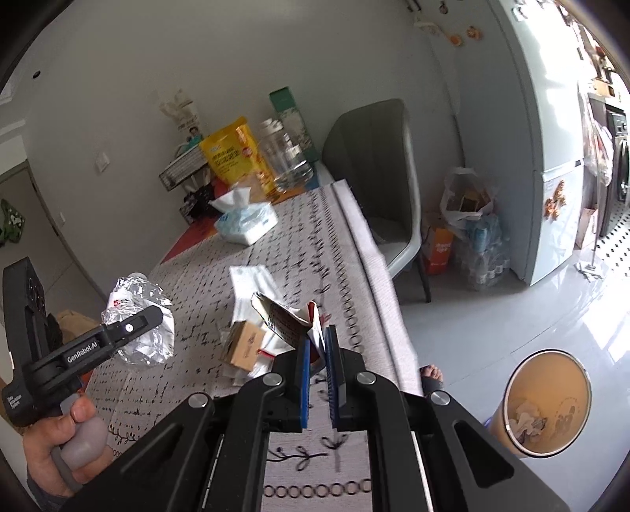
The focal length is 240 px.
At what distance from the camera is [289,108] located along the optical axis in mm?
815

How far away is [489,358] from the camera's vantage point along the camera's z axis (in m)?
0.72

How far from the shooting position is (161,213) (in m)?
1.07

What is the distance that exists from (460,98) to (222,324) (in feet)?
4.03

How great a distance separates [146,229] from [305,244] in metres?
1.18

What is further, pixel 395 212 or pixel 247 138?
pixel 395 212

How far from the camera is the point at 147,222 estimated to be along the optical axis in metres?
1.08

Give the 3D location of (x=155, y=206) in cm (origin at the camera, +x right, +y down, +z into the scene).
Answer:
(-84.1, -33.8, 104.6)

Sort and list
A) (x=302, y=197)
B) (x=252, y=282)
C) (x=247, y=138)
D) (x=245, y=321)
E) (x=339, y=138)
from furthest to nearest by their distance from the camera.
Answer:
(x=339, y=138)
(x=247, y=138)
(x=302, y=197)
(x=252, y=282)
(x=245, y=321)

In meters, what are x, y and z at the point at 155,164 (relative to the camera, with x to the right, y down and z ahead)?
(-0.787, -0.527, 0.924)

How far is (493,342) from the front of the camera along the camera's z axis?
75.4 cm

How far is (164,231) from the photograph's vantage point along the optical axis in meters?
1.12

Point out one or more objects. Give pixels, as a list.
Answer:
- crumpled paper wrapper (286, 315)

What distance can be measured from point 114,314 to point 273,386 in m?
0.18

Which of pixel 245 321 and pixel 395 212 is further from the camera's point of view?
pixel 395 212

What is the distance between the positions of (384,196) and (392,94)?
0.51 m

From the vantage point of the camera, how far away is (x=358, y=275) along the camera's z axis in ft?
0.94

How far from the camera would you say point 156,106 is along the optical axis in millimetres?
762
